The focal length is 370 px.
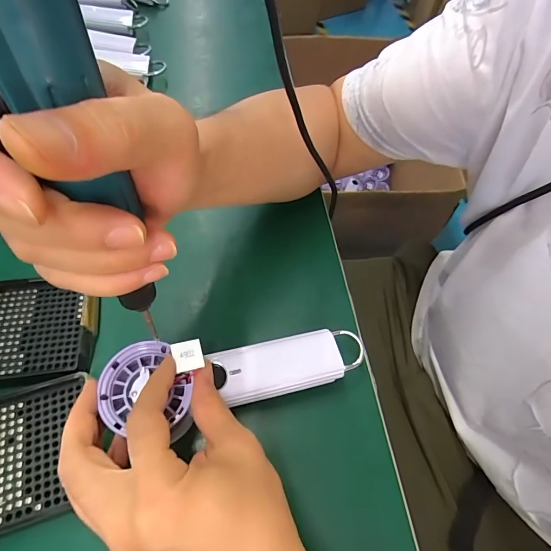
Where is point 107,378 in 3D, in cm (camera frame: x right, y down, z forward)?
(-11.4, 6.9, 24.7)

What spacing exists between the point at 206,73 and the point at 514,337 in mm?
515

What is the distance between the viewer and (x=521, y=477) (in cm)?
32.5

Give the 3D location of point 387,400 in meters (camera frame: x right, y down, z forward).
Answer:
(0.131, 0.147, 0.452)

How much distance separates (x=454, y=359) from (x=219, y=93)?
0.47 meters

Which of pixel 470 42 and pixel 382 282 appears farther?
pixel 382 282

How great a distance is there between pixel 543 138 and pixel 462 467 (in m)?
0.34

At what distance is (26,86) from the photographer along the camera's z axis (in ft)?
0.33

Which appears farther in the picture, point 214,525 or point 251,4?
point 251,4

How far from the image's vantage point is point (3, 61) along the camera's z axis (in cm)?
9.3

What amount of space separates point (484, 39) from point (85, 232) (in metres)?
0.26

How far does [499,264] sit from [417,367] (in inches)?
7.29

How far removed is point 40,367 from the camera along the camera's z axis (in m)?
0.29

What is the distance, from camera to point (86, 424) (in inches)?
8.60

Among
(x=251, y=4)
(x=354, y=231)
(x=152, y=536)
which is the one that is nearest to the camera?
(x=152, y=536)

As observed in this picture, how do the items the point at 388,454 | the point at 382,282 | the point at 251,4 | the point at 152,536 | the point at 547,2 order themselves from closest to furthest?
the point at 152,536 < the point at 547,2 < the point at 388,454 < the point at 382,282 < the point at 251,4

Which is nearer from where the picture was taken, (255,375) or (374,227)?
(255,375)

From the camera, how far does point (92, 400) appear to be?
0.23 metres

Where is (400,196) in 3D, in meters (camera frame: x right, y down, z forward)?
(0.290, -0.188, 0.870)

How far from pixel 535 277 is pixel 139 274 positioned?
27.8cm

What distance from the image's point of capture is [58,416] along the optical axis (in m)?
0.27

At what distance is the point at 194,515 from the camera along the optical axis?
6.83 inches

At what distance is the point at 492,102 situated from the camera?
0.25 metres
